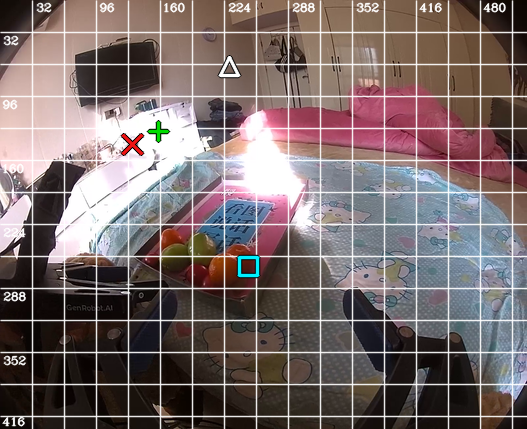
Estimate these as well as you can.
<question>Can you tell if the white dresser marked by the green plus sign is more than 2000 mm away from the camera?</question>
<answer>no</answer>
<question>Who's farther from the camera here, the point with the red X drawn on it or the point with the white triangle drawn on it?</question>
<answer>the point with the white triangle drawn on it</answer>
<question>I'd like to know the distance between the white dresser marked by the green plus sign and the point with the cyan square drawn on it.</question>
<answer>1490 mm</answer>
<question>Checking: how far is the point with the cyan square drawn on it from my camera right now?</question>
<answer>262 mm</answer>
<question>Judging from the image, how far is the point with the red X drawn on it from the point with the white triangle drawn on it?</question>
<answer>1910 mm</answer>
